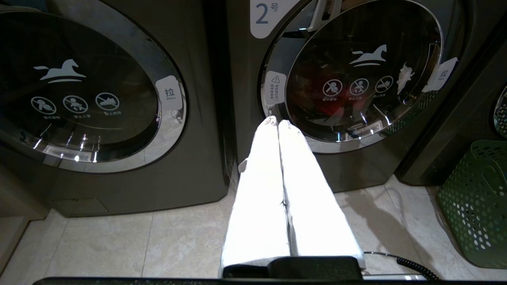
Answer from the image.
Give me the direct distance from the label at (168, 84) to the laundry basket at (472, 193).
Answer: Around 104.2 cm.
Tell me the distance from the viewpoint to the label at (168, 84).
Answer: Around 64.2 cm.
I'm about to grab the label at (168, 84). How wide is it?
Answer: Around 5.7 cm.
